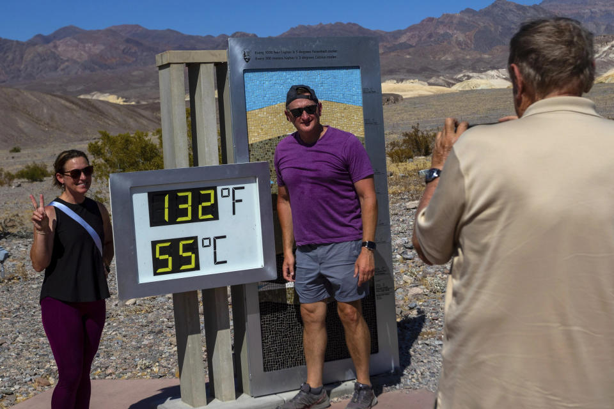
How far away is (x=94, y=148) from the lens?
1483 cm

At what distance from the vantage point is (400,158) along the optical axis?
17625 millimetres

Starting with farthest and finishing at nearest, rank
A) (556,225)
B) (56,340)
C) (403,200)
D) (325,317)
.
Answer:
(403,200) → (325,317) → (56,340) → (556,225)

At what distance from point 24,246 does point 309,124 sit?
793 cm

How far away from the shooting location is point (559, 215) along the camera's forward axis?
1.70 metres

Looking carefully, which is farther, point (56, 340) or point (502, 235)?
point (56, 340)

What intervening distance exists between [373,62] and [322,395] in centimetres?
214

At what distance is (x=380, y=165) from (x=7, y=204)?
15.2 metres

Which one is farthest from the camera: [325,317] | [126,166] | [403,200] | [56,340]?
[126,166]

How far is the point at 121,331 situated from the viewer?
6449mm

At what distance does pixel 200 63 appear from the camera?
13.5 ft

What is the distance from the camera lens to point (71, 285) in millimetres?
3576

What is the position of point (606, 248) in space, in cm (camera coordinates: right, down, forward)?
(74, 11, 172)

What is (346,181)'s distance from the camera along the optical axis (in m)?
3.88

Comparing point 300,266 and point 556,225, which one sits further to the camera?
point 300,266

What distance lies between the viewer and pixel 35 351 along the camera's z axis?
5.94 m

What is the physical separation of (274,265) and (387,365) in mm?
1203

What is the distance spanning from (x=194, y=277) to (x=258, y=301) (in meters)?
0.55

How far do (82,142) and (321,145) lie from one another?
4594cm

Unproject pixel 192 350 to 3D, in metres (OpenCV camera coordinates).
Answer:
(-0.68, 0.87, 4.17)

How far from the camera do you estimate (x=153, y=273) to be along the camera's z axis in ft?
12.9

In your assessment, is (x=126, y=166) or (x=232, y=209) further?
(x=126, y=166)

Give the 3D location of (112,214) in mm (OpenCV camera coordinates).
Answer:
(-1047, 53, 3773)
